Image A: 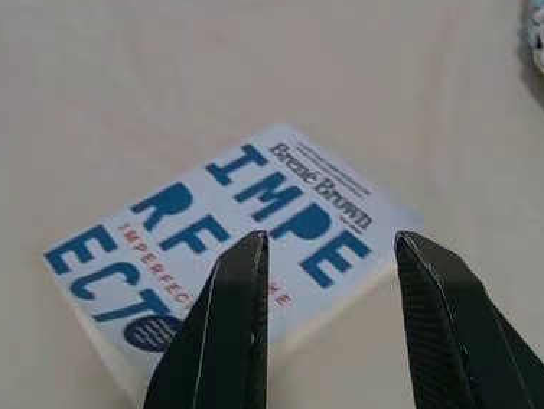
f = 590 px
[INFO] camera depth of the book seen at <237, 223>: 39 cm
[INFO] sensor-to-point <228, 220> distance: 39 cm
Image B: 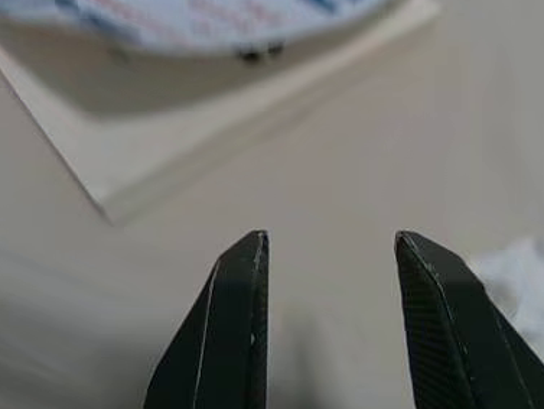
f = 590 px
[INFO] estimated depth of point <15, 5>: 26 cm
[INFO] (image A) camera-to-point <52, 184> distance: 41 cm
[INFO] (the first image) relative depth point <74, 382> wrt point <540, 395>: 28 cm
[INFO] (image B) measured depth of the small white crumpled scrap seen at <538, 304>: 24 cm
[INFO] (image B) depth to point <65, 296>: 23 cm
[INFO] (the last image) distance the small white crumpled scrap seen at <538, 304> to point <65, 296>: 19 cm
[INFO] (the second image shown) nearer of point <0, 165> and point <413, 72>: Point <0, 165>
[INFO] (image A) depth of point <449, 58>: 52 cm
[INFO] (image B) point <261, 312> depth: 9 cm
